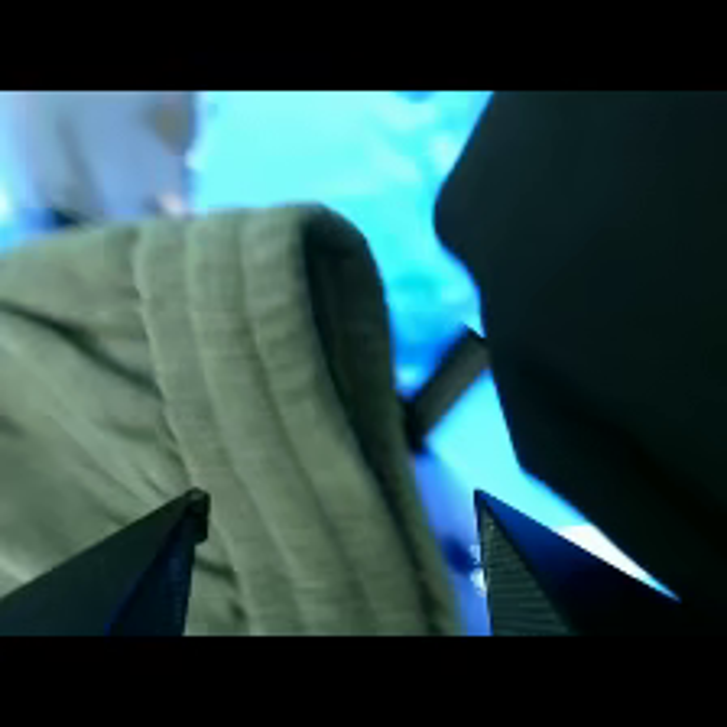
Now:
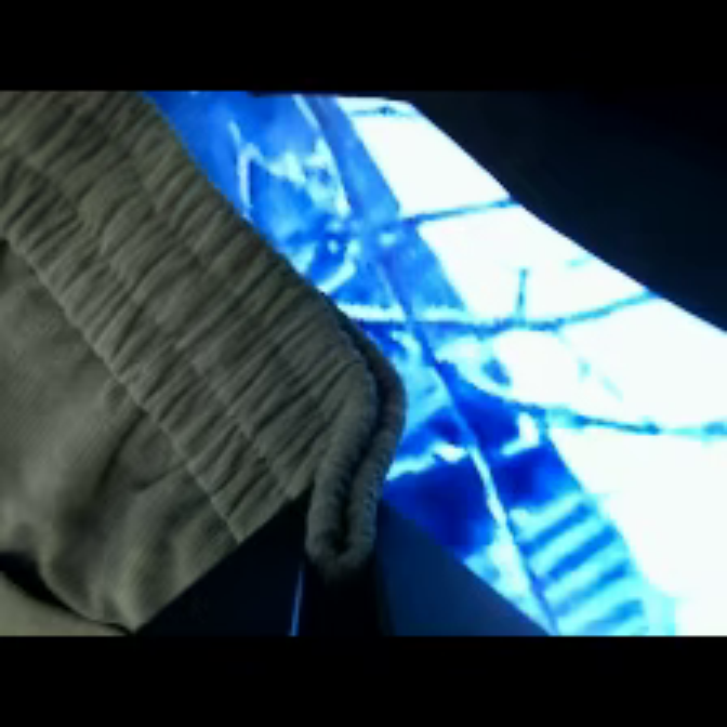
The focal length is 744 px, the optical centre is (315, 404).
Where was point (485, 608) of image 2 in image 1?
on the gripper
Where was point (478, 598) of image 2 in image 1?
on the gripper
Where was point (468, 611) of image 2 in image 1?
on the gripper
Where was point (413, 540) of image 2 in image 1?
on the gripper
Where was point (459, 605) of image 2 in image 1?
on the gripper
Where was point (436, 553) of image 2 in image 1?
on the gripper
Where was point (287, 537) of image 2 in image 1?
on the gripper
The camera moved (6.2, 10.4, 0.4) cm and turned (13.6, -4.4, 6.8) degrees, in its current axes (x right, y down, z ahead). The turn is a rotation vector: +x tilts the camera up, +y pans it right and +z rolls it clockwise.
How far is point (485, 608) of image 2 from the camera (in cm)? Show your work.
Match in image 1: it moves with the camera, so can't triangulate
Estimated depth ~ 11.0 cm
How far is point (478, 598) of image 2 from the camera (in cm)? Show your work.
Match in image 1: it moves with the camera, so can't triangulate
Estimated depth ~ 11.3 cm
